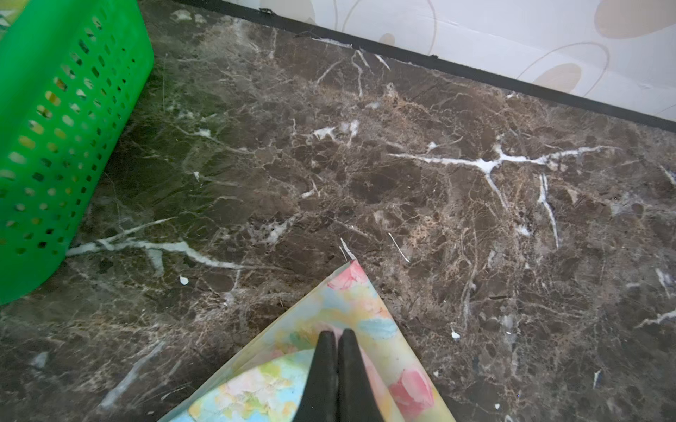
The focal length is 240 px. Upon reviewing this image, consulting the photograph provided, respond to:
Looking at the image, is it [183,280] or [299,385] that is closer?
[299,385]

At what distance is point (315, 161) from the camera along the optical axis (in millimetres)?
200

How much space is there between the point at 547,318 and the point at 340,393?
0.235 meters

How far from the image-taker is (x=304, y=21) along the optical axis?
255 mm

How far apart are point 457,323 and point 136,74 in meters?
0.295

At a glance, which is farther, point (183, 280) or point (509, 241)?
point (509, 241)

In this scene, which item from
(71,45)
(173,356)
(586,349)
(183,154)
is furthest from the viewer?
(586,349)

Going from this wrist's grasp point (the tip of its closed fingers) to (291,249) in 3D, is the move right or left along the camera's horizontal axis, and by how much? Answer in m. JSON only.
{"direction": "left", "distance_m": 0.033}

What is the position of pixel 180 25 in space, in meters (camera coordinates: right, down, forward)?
(-0.134, -0.151, 0.205)

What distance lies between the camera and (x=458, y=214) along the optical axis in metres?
0.214

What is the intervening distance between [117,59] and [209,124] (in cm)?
6.0

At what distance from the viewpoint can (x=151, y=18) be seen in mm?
201

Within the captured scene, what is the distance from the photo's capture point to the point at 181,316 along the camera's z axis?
0.157 meters

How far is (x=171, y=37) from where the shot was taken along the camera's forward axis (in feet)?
0.659

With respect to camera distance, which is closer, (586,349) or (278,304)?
(278,304)

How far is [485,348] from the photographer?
0.190 metres

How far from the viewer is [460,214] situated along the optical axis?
21.4 centimetres

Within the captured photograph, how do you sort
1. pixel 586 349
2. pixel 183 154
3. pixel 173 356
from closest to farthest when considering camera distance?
pixel 173 356 < pixel 183 154 < pixel 586 349

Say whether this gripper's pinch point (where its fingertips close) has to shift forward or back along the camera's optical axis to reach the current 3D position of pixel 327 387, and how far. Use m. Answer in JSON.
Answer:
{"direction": "back", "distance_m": 0.028}

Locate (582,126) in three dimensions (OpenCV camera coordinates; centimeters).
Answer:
(28.4, -9.1, 27.1)

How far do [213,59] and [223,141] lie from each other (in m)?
0.074

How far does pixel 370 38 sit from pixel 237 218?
23.9 cm

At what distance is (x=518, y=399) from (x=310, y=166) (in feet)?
0.787

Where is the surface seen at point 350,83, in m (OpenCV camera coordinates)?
(0.015, -0.114, 0.225)

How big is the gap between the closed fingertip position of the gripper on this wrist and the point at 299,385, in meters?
0.069

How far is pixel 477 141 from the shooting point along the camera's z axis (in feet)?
0.779

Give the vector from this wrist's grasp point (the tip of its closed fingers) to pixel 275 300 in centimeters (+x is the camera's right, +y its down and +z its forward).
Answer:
(-4.3, 1.0, 7.4)
